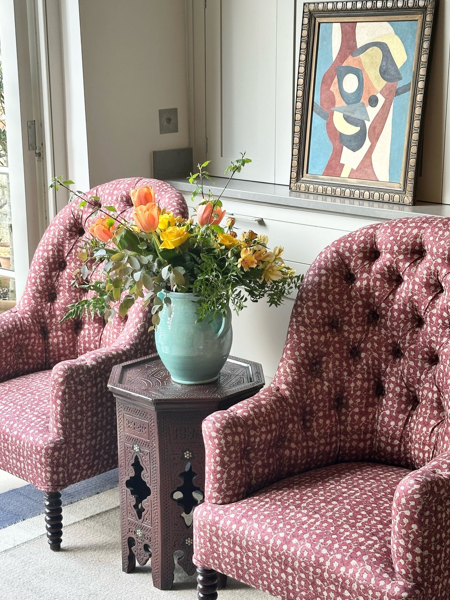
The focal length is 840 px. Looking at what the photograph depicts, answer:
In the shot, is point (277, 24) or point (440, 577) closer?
point (440, 577)

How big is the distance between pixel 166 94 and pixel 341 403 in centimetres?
169

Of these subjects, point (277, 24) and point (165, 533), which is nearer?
point (165, 533)

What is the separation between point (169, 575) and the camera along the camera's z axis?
2306mm

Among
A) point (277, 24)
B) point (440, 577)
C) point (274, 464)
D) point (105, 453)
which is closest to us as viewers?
point (440, 577)

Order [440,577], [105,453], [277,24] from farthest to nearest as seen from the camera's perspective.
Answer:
[277,24]
[105,453]
[440,577]

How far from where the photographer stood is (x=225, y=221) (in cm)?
312

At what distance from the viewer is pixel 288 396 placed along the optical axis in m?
2.18

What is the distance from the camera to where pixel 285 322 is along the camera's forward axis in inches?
117

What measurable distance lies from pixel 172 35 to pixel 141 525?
2.01 m

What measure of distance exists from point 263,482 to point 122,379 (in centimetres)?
51

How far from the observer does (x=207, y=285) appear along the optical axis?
2.14 metres

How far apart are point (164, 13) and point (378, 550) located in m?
2.38

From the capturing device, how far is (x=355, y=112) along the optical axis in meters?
2.82

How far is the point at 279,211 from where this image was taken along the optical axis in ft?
9.61

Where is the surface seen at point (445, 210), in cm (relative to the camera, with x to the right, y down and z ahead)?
(68, -28, 261)

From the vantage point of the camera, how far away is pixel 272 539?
185 cm

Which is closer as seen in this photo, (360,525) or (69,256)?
(360,525)

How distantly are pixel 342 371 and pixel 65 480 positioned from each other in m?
0.87

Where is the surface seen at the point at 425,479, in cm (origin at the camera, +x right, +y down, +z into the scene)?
(40, 36, 168)

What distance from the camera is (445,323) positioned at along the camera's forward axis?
2.13m

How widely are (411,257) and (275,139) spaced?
3.73 feet

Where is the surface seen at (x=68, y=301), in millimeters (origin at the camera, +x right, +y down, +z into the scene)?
(-551, 7, 2924)
